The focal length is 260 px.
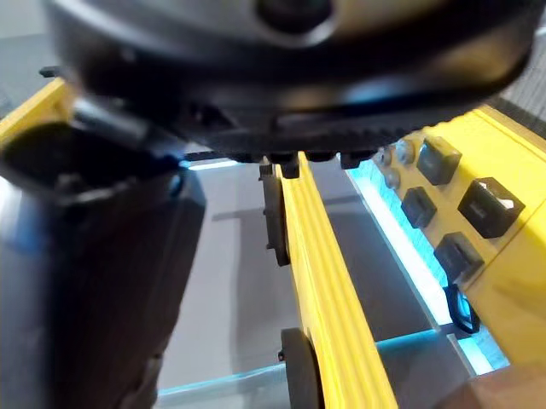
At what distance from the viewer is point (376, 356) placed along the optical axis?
0.801 ft

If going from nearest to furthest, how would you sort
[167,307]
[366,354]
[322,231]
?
[167,307]
[366,354]
[322,231]

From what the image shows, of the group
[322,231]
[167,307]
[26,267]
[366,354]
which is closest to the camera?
[26,267]

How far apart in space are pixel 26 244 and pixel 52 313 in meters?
0.01

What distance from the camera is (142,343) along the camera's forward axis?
0.06 meters

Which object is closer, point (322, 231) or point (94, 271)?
point (94, 271)

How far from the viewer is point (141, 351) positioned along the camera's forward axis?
0.06 metres

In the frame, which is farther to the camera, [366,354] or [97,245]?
[366,354]

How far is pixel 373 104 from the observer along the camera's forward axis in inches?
1.94

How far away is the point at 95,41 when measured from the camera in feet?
0.15

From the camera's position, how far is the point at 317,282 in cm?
29.7

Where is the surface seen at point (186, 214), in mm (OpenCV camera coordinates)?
(-22, 1, 62)

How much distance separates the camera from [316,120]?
0.06 m

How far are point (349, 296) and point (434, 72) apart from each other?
269 millimetres

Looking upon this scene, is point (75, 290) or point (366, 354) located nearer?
point (75, 290)

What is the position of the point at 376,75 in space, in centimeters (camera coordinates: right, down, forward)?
(1.8, -2.5, 4.7)

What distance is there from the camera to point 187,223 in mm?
63

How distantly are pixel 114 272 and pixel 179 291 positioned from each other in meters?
0.02

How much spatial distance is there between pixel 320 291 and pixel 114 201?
271 millimetres

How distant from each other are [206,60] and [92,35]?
2.1 centimetres

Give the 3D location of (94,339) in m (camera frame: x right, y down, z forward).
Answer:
(-0.036, 0.025, 0.050)

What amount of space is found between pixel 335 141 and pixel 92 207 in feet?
0.17

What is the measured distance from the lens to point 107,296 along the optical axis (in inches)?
1.97
